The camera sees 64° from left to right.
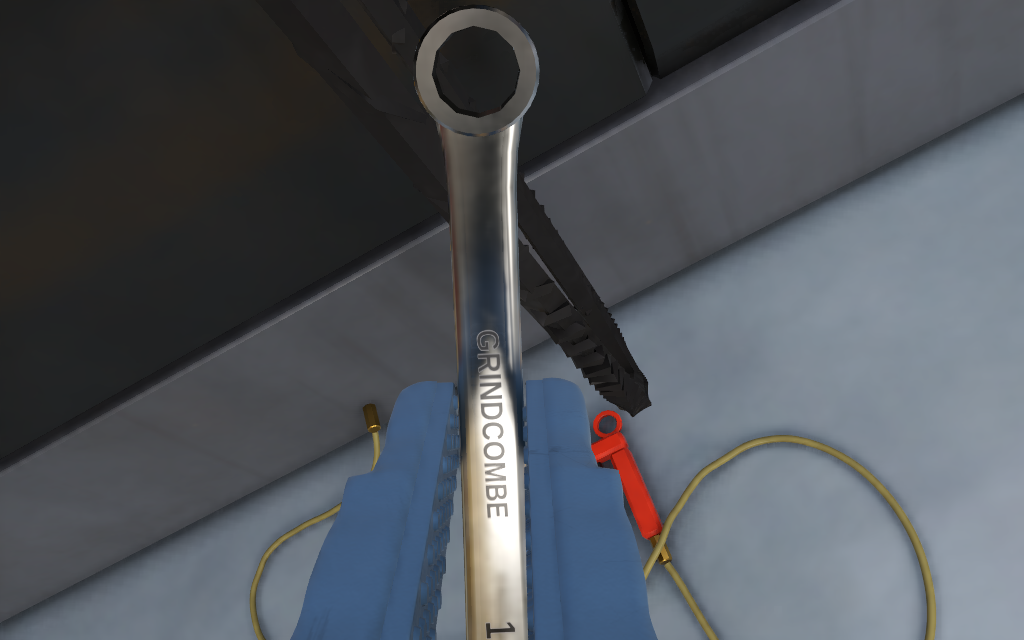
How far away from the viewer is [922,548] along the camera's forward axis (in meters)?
0.81

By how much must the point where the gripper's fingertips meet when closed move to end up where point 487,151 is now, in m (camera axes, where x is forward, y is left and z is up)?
(-0.021, 0.000, 0.050)

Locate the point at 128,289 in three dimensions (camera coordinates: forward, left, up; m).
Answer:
(0.796, 0.370, 0.029)

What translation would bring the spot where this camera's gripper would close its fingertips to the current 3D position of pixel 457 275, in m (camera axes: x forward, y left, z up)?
(-0.013, 0.006, 0.028)

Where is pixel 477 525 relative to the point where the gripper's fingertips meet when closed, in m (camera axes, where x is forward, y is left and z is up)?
(0.005, 0.003, -0.023)

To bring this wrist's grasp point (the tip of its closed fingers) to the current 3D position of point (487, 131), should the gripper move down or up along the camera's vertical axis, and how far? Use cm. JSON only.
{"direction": "up", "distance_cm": 5.2}

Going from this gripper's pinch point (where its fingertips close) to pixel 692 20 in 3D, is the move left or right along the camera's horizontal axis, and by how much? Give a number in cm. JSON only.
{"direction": "right", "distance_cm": 16.7}

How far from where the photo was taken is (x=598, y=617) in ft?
0.31

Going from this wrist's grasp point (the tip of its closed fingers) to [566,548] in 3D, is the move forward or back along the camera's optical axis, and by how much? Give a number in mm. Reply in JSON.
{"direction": "back", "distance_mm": 60}

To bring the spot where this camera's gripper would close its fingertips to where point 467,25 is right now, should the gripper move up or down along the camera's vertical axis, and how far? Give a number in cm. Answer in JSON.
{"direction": "up", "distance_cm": 6.9}

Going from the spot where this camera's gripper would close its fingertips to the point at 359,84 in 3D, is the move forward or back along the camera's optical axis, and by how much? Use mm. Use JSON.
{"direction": "forward", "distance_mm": 138}

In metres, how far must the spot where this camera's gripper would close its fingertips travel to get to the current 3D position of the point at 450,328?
0.83

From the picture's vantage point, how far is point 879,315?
932 mm

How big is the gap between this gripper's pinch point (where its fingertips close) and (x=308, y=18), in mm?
177

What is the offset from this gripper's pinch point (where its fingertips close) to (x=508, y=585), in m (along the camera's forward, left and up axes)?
(0.010, -0.003, -0.037)

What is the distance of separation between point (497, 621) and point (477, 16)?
12.4 centimetres

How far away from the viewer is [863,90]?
0.88 meters

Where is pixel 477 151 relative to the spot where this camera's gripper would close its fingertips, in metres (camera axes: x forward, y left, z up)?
(-0.021, 0.002, 0.050)
